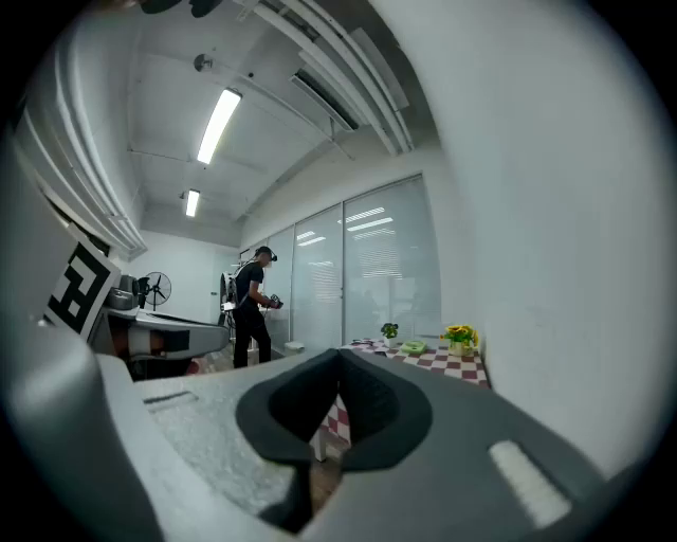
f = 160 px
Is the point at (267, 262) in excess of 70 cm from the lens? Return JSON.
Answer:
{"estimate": true}
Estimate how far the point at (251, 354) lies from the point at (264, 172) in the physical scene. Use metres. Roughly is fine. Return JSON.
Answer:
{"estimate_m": 3.43}
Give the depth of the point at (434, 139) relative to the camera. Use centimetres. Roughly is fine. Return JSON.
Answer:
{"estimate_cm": 134}
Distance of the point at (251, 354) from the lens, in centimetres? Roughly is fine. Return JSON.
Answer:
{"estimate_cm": 251}
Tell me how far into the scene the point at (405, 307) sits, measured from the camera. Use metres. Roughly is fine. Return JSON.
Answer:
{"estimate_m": 1.44}
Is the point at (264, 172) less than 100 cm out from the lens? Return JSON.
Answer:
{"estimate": false}
